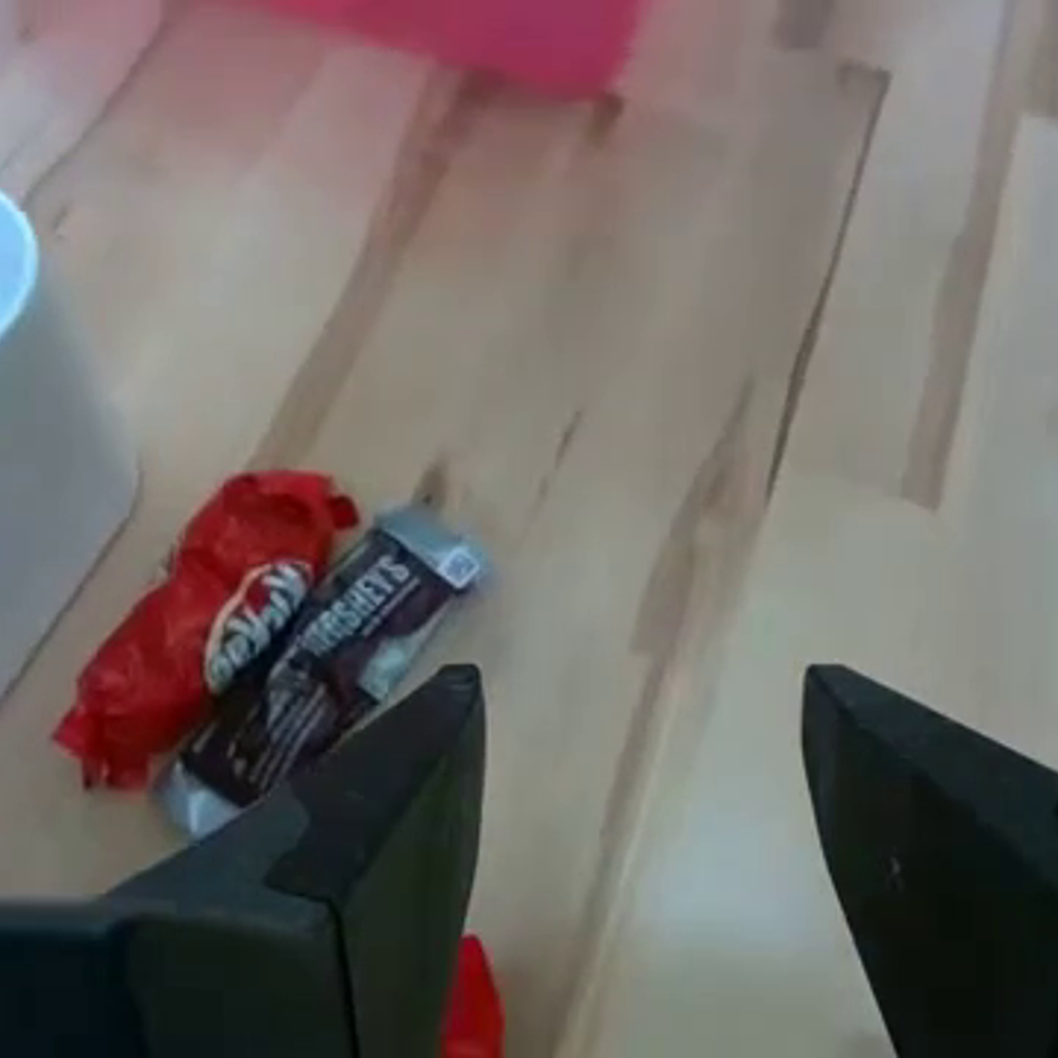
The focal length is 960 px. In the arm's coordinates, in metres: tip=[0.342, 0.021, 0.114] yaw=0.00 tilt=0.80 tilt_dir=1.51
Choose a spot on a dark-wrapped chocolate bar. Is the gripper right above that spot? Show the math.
Dark-wrapped chocolate bar: pixel (412, 568)
Spot straight below the gripper: (576, 849)
Error right in the picture ≈ -0.040 m
Error up in the picture ≈ 0.062 m
Picture right, in the arm's axes = (cos(yaw), sin(yaw)) = (cos(0.00), sin(0.00)) = (1.000, 0.000)
Picture up, in the arm's axes = (-sin(yaw), cos(yaw)) = (0.000, 1.000)
Move = error right · picture right + error up · picture up = -0.040 · (1.000, 0.000) + 0.062 · (0.000, 1.000) = (-0.040, 0.062) m
New position = tip + move = (0.342, 0.021) + (-0.040, 0.062) = (0.302, 0.083) m
Distance to move = √((-0.040)² + 0.062²) = 0.074 m
Lined up (within 0.02 m)? 0.074 ≥ 0.02, so no
